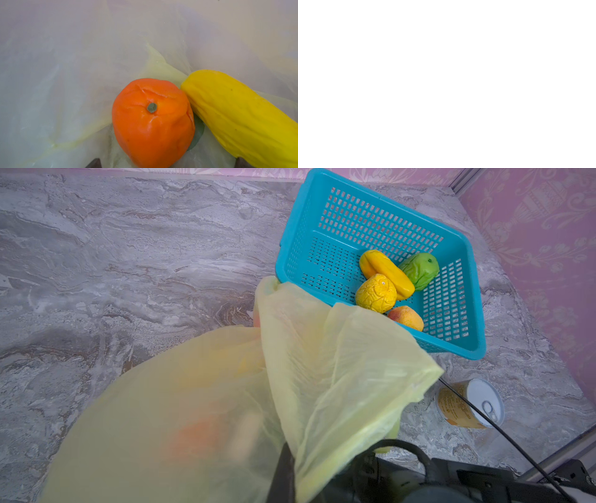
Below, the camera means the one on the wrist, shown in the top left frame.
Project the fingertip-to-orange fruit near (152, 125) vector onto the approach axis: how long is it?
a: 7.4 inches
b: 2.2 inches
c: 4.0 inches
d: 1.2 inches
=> d
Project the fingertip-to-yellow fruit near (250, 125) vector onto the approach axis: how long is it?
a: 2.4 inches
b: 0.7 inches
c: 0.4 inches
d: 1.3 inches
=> d
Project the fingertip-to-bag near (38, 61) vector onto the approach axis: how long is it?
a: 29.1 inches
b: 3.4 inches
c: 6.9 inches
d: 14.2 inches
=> c
